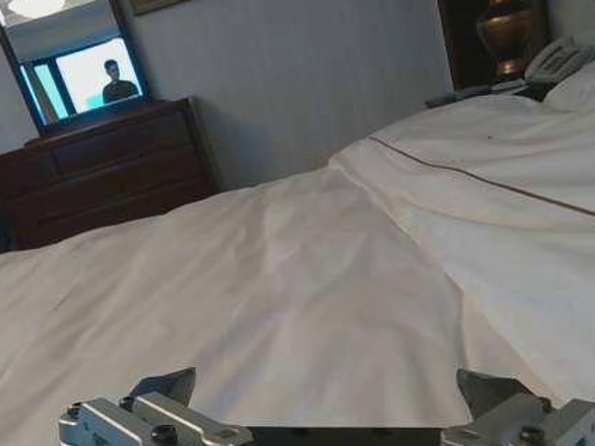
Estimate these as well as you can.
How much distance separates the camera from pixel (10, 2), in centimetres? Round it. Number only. 309
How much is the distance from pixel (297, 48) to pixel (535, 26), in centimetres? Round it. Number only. 153
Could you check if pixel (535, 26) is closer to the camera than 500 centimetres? Yes
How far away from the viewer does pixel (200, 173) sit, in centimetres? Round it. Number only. 297
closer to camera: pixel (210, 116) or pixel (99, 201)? pixel (99, 201)
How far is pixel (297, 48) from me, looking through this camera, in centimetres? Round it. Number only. 335
